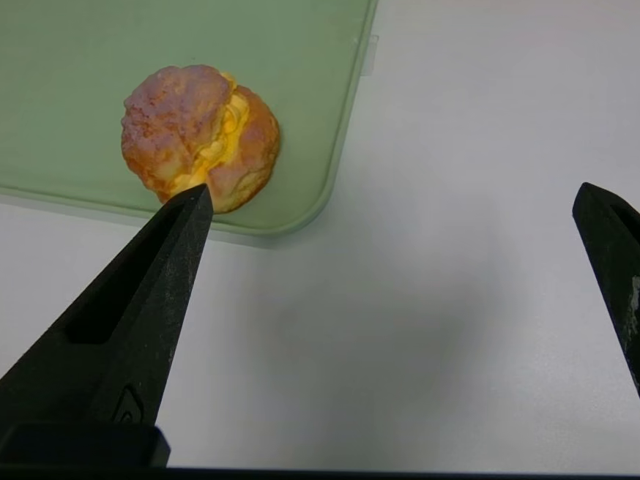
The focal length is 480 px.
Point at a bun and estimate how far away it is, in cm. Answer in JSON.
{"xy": [201, 137], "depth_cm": 21.9}
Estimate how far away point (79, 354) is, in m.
0.069
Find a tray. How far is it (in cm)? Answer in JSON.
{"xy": [25, 38], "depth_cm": 33.2}
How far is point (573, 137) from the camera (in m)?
0.245
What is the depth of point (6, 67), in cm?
32.6
